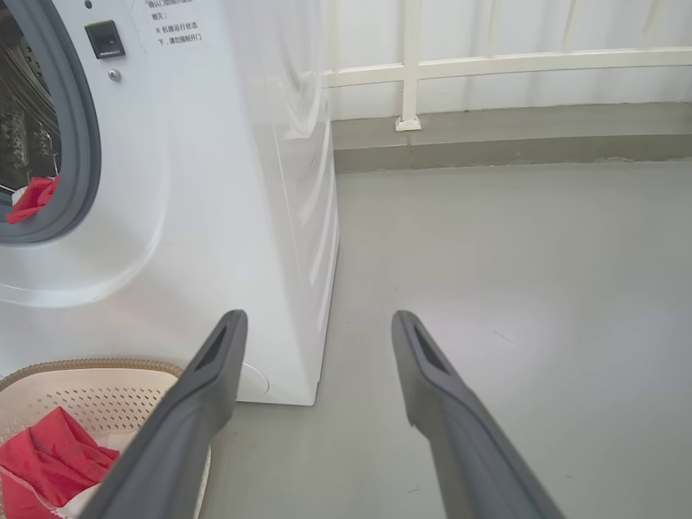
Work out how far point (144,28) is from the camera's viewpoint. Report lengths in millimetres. The camera is 207 mm from point (144,28).
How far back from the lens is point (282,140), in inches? Somewhere near 12.4 in.
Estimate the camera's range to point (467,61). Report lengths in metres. I'd estimate 0.973 m.
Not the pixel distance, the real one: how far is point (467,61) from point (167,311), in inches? Straight line: 37.3 in.
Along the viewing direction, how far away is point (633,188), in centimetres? About 82.9 cm.
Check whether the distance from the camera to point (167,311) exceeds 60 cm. no
